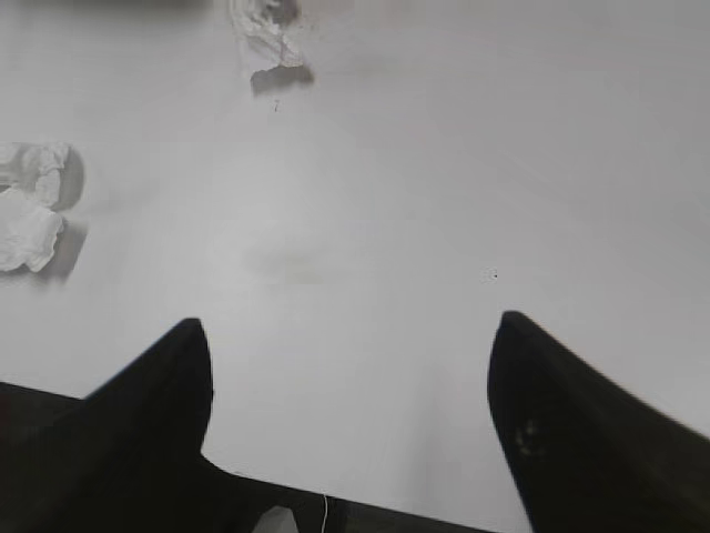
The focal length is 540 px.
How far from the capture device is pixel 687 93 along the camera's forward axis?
38.2cm

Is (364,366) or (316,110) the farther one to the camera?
(316,110)

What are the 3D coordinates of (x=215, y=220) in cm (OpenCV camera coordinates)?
(-9.7, -1.8, 37.5)

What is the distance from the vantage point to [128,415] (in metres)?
0.081

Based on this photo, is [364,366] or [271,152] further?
[271,152]

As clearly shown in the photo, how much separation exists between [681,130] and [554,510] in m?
0.365

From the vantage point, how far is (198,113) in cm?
39.2

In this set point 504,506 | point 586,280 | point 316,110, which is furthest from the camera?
point 316,110

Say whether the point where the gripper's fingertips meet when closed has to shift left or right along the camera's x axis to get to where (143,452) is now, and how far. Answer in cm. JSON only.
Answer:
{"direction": "left", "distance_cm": 3.2}

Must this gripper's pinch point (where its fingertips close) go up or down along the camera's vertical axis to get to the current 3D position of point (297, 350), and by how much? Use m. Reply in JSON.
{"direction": "down", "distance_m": 0.042}

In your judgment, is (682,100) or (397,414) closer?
(397,414)

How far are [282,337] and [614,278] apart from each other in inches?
8.66

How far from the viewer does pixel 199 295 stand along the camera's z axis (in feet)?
1.194

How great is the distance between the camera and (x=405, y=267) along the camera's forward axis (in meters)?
0.363

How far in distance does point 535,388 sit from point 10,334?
14.73 inches

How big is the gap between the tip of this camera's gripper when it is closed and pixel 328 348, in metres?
0.237

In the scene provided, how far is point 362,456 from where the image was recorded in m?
0.339

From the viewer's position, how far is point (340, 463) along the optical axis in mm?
339

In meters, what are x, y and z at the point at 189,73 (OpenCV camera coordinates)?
(-0.122, -0.125, 0.399)

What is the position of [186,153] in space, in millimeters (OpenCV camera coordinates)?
(-120, -65, 386)

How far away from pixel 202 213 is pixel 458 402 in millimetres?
212

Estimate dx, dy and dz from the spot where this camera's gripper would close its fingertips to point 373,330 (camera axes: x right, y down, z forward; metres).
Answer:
(0.012, 0.029, 0.234)

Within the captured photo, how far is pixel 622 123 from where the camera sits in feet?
1.244

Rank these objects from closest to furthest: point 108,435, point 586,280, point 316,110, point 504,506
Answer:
1. point 108,435
2. point 504,506
3. point 586,280
4. point 316,110

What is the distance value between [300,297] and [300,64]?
0.554 feet

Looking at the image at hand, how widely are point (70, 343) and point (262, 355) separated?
0.127 meters

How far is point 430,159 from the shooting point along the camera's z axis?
0.379 meters
